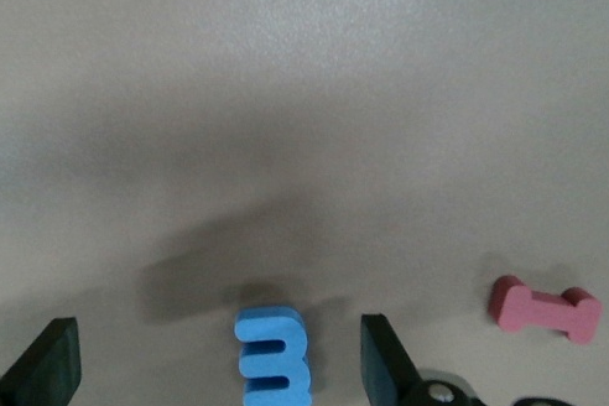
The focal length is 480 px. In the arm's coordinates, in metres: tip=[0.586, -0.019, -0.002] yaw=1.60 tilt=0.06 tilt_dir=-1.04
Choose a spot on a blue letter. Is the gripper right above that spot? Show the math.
Blue letter: at (274, 358)
Where the gripper would land: (223, 314)
Gap right in the picture ~ 0.018 m
Gap up in the picture ~ -0.012 m
Picture right, in the arm's axes = (cos(yaw), sin(yaw)) = (cos(1.60), sin(1.60)) = (-0.029, 1.000)
Picture up, in the arm's axes = (-sin(yaw), cos(yaw)) = (-1.000, -0.029)
Move = gap right * picture right + gap up * picture up = 0.018 * (-0.029, 1.000) + (-0.012) * (-1.000, -0.029) = (0.011, 0.018) m
Target = tip + move = (0.586, -0.019) + (0.011, 0.018) = (0.597, -0.001) m
Length of the move = sqrt(0.011**2 + 0.018**2) = 0.021 m
Lined up (within 0.02 m)? 0.021 >= 0.02, so no
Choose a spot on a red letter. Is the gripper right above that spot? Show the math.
Red letter: at (546, 310)
Where the gripper would land: (223, 314)
Gap right in the picture ~ 0.108 m
Gap up in the picture ~ 0.006 m
Picture right, in the arm's axes = (cos(yaw), sin(yaw)) = (cos(1.60), sin(1.60)) = (-0.029, 1.000)
Picture up, in the arm's axes = (-sin(yaw), cos(yaw)) = (-1.000, -0.029)
Move = gap right * picture right + gap up * picture up = 0.108 * (-0.029, 1.000) + 0.006 * (-1.000, -0.029) = (-0.009, 0.108) m
Target = tip + move = (0.586, -0.019) + (-0.009, 0.108) = (0.577, 0.089) m
Length of the move = sqrt((-0.009)**2 + 0.108**2) = 0.108 m
Lined up (within 0.02 m)? 0.108 >= 0.02, so no
